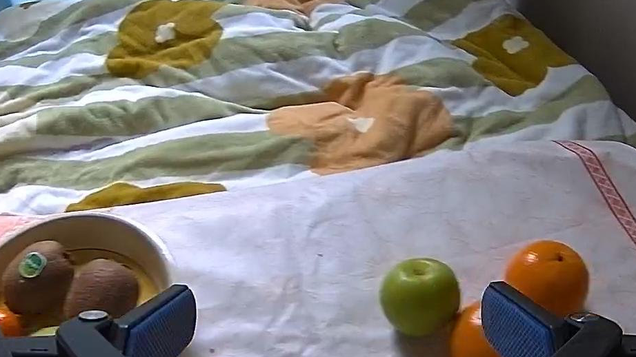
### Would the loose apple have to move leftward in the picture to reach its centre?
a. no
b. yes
b

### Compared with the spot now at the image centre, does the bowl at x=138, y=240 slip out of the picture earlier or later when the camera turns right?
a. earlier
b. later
a

